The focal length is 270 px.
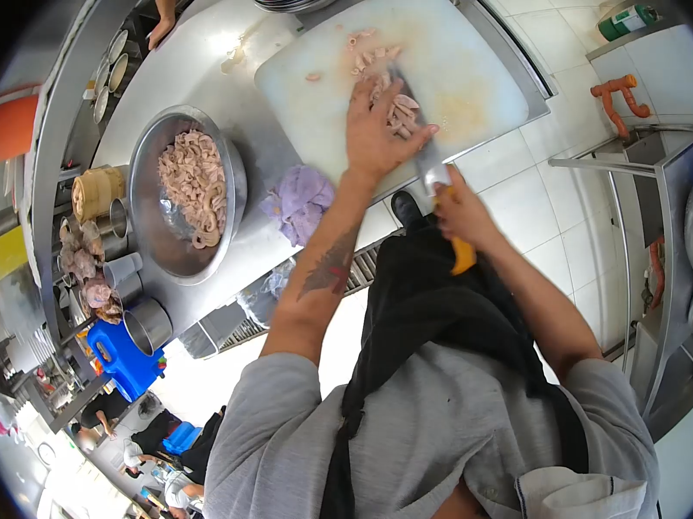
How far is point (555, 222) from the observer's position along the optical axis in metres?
1.12

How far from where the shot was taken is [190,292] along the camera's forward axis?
0.68 meters

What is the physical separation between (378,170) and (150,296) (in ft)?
2.91

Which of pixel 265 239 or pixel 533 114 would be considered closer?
pixel 533 114

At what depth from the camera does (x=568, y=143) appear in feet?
3.12

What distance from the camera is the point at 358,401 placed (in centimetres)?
22.2

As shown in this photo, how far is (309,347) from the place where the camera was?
0.32 meters

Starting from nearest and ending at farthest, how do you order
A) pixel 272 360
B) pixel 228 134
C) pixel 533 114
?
pixel 272 360 < pixel 533 114 < pixel 228 134

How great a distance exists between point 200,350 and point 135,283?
0.83 meters

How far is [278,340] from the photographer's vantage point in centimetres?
31.3

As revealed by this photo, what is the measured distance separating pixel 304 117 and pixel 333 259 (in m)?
0.27

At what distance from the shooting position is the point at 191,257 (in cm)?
58.7

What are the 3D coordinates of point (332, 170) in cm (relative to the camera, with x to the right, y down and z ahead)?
(-2.5, -15.5, 44.6)

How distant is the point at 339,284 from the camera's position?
1.226 ft

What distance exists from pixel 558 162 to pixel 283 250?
1.41m

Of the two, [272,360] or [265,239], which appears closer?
[272,360]

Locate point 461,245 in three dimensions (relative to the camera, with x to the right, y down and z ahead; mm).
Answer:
(180, -23, 395)

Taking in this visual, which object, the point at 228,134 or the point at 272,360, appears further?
the point at 228,134

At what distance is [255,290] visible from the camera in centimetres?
107.9

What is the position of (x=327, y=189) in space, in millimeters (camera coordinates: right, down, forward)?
(-34, -121, 453)

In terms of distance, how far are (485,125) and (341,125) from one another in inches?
9.65

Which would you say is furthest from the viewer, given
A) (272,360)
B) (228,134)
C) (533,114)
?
(228,134)

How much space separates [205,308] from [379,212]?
987 millimetres
